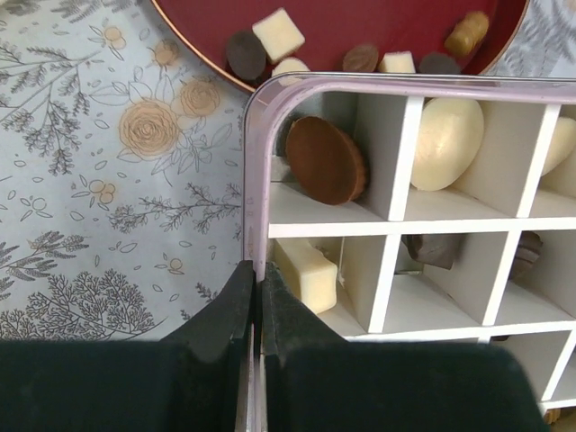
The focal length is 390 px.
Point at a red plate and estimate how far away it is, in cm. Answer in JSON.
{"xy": [399, 24], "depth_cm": 28.8}
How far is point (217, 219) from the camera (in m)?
0.26
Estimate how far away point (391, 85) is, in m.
0.11
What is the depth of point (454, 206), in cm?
14.1
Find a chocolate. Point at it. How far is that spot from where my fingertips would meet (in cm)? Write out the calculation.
Where the fingertips would meet: at (259, 269), depth ≈ 14.9 cm
Chocolate: at (362, 58), depth ≈ 26.5 cm
Forward = object depth - fingertip depth = 26.5 - 14.9 = 11.6 cm
Right of the fingertips ≈ 6.9 cm
Down from the fingertips ≈ -13.0 cm
Total distance = sqrt(forward^2 + right^2 + down^2) = sqrt(11.6^2 + 6.9^2 + (-13.0)^2) = 18.7 cm
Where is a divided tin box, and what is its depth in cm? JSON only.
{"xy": [407, 301], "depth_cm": 16.2}
